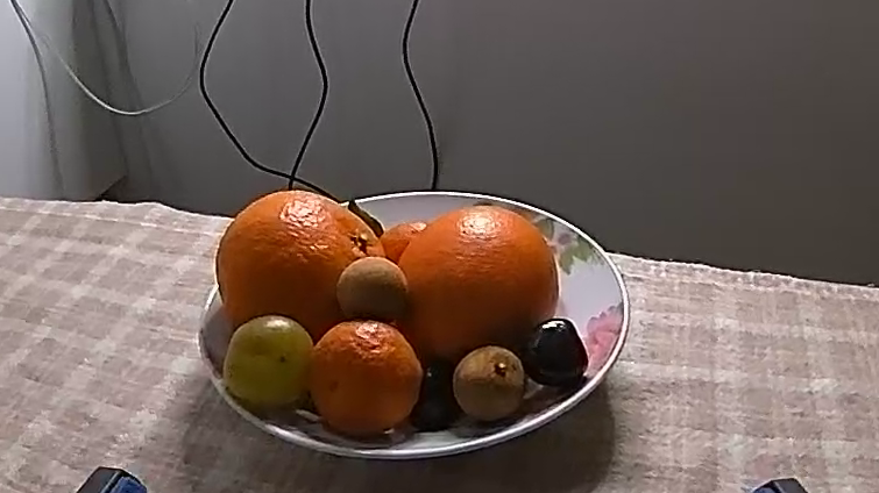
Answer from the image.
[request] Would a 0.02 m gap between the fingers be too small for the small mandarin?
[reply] Yes
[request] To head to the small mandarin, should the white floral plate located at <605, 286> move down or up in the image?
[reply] Down
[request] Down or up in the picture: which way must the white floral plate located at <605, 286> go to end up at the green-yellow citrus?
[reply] Down
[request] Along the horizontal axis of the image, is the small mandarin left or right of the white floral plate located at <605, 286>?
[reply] Left
